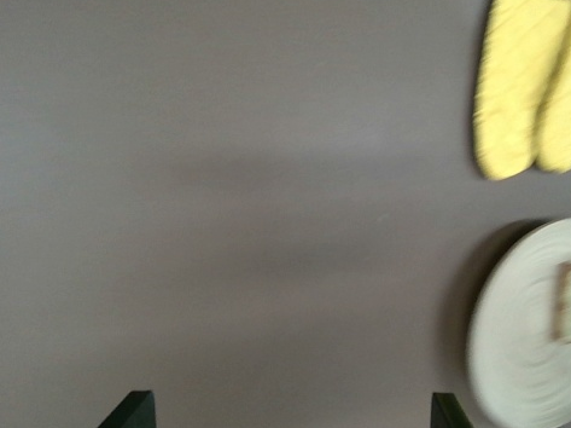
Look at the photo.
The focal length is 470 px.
Query: What's the camera's distance to point (504,24)?
Result: roughly 54.2 cm
Query: What's the camera's distance to point (223,19)?
Result: roughly 45.5 cm
Query: What's the camera's distance to point (326,104)?
Result: roughly 49.7 cm
Query: What's the camera's distance to point (491,133)?
Result: roughly 55.7 cm
Query: What's the camera's distance to point (542,171)?
Result: roughly 61.0 cm
Query: What's the camera's distance to point (478,306)?
Result: roughly 59.4 cm
Query: In this photo, does point (477,52) lie less than 100 cm from the point the shot was taken from?
Result: yes
